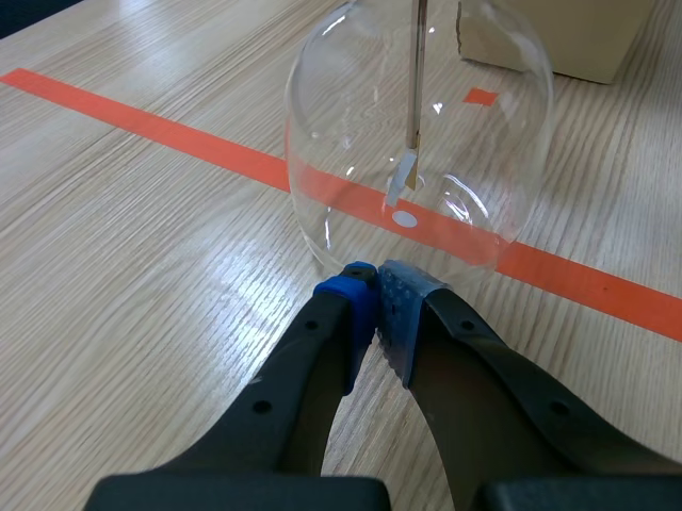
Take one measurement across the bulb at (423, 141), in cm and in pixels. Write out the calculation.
Physical size ≈ 14.2 cm
Endpoints: (287, 138), (548, 144)
Size in the image = √((548 - 287)² + (144 - 138)²) = 261 px
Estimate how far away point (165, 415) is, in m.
0.15
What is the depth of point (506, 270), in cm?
17.6
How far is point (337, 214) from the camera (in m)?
0.20
